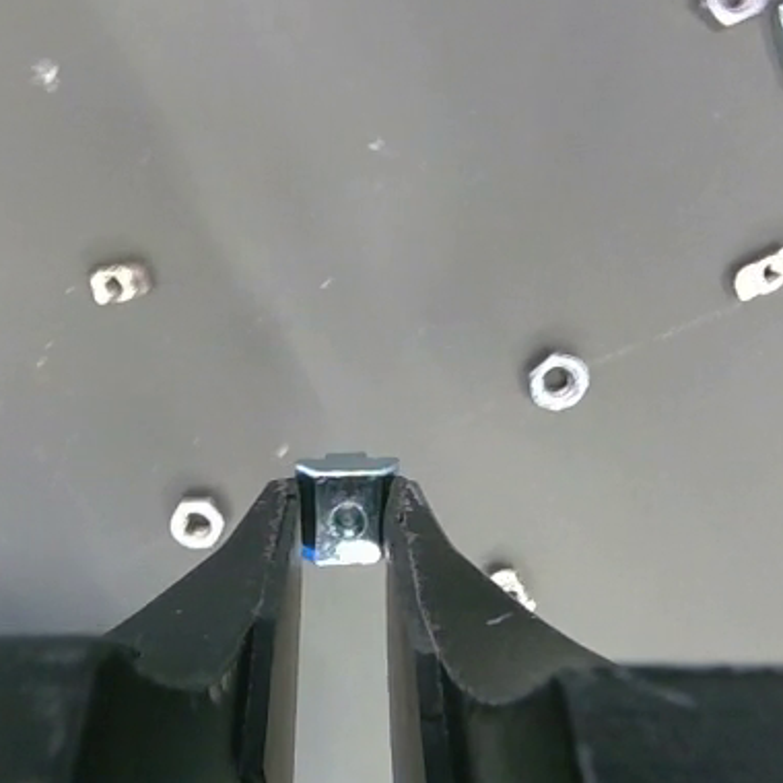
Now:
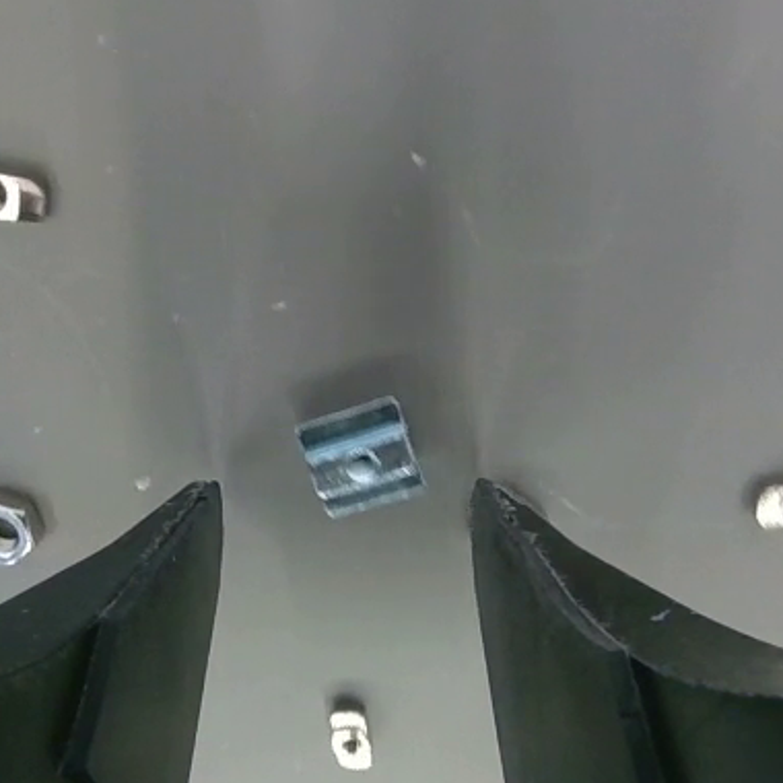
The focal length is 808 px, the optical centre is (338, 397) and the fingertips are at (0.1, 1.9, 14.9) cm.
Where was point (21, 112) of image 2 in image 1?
[112, 226]
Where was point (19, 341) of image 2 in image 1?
[164, 379]
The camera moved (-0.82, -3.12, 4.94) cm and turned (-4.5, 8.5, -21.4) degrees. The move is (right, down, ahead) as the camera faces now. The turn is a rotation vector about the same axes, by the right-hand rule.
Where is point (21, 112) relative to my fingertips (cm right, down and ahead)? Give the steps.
Same point in image 1: (112, 226)
Lens distortion: small
Without the rotation = (112, 226) rotated by (4.5, -8.5, 21.4) degrees = (70, 50)
Parallax in y = 50 - 112 = -62 px
Pixels from centre = 50 - 397 = -347 px
Depth = (focal length * move down - pixels from centre * move ahead) / parallax = (808 * (-3.12) - (-347) * 4.94) / (-62) = (-2520.96 - (-1714.18)) / (-62) = -806.78 / (-62) = 13.0 cm
Right of the camera = (x - centre x) * depth / focal length = (21 - 338) * 13.0 / 808 = -5.1 cm
Down from the camera = (y - centre y) * depth / focal length = (112 - 397) * 13.0 / 808 = -4.6 cm
Offset = (right, down, depth) - fingertips = (-5.1, -4.6, 13.0) - (0.1, 1.9, 14.9) = (-5.2, -6.5, -1.9) cm
Is that point where the fingertips would close? no
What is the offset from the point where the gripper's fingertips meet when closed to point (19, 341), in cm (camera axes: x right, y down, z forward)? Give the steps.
Same point in image 1: (164, 379)
Lens distortion: small
Without the rotation = (164, 379) rotated by (4.5, -8.5, 21.4) degrees = (66, 226)
Parallax in y = 226 - 341 = -115 px
Pixels from centre = 226 - 397 = -171 px
Depth = (focal length * move down - pixels from centre * move ahead) / parallax = (808 * (-3.12) - (-171) * 4.94) / (-115) = (-2520.96 - (-844.74)) / (-115) = -1676.22 / (-115) = 14.6 cm
Right of the camera = (x - centre x) * depth / focal length = (19 - 338) * 14.6 / 808 = -5.8 cm
Down from the camera = (y - centre y) * depth / focal length = (341 - 397) * 14.6 / 808 = -1.0 cm
Offset = (right, down, depth) - fingertips = (-5.8, -1.0, 14.6) - (0.1, 1.9, 14.9) = (-5.9, -2.9, -0.3) cm
Is that point where the fingertips would close? no
